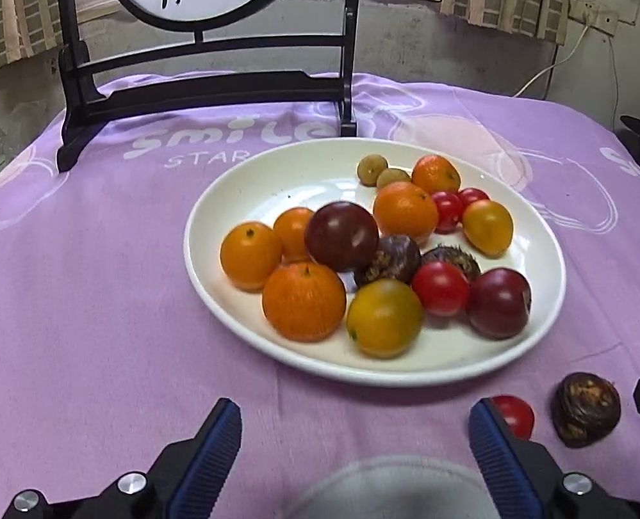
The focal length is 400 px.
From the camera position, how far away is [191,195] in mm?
329

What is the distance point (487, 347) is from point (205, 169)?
0.286 metres

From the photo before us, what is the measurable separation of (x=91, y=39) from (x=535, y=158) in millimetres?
1159

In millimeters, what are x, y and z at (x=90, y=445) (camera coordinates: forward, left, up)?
(167, 126, -94)

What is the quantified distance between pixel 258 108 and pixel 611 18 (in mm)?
1156

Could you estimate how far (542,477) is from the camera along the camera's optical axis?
0.226 ft

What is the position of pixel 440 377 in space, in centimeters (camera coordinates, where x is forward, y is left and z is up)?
(16.2, -5.3, -5.2)

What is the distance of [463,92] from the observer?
1.726 ft

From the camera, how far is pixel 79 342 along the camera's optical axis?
0.216 metres

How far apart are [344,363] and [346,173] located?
195 millimetres

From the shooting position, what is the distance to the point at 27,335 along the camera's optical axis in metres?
0.216

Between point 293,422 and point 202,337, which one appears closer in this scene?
point 293,422

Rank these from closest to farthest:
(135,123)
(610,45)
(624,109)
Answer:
(135,123) < (610,45) < (624,109)

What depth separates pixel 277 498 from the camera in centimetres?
15.5

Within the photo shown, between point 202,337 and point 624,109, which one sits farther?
point 624,109

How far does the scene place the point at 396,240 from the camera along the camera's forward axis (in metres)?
0.232

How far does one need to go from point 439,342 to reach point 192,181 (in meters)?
0.256

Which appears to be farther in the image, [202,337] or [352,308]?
[202,337]

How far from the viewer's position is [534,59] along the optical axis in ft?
3.019

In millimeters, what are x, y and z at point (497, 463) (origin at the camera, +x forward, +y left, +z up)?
(83, -45, -51)

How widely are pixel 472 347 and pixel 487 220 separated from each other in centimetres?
10.0

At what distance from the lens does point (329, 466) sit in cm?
16.7

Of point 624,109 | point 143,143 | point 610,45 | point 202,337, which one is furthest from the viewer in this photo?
point 624,109
